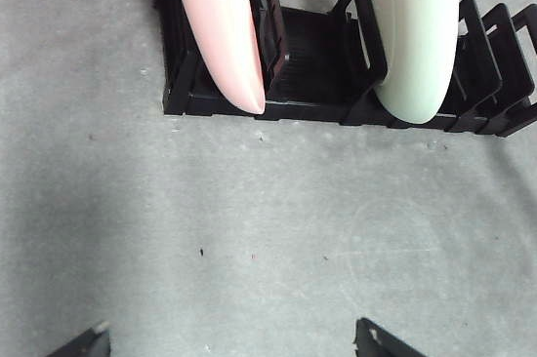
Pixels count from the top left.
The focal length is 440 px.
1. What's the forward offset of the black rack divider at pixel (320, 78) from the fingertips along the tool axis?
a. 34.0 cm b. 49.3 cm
a
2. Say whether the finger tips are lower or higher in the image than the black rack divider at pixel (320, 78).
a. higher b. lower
b
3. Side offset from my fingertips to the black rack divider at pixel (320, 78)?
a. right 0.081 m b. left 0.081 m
a
